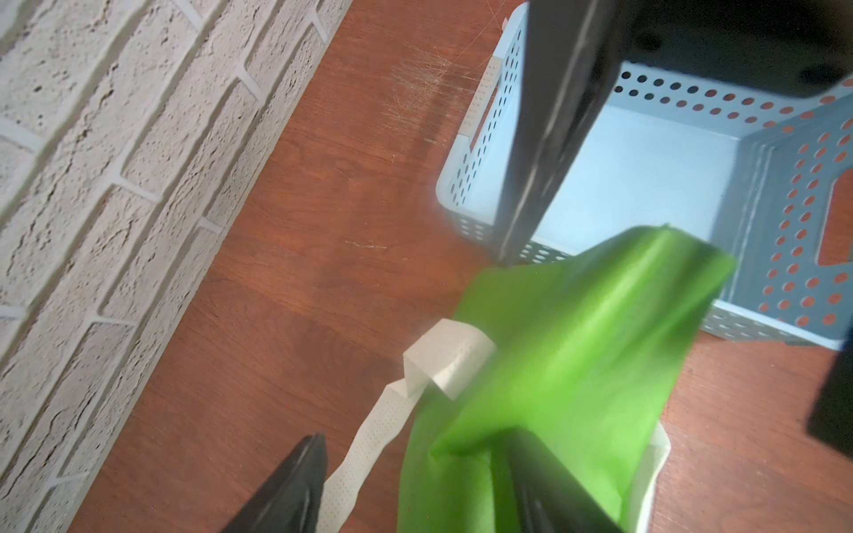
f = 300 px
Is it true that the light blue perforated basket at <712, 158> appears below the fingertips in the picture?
No
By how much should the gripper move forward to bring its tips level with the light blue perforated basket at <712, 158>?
~26.0cm
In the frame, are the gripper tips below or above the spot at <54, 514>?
Above
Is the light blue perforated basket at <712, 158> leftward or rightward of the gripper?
Right
